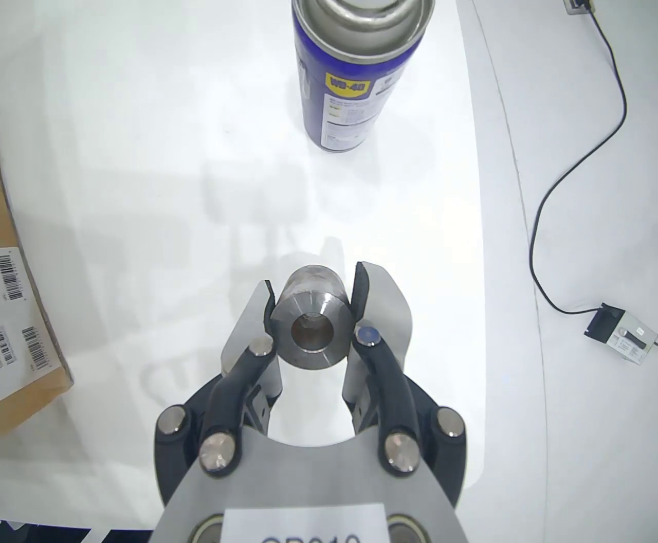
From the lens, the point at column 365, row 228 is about 173 mm away.
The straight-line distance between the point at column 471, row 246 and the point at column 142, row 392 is 283 mm.
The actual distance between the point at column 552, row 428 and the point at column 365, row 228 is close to 1246 mm.
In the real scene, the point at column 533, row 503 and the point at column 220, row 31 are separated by 1691 mm, point to point.
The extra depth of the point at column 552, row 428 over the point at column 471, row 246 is 695 mm.
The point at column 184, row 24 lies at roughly 142 mm from the camera.
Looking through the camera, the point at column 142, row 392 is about 202 mm away.
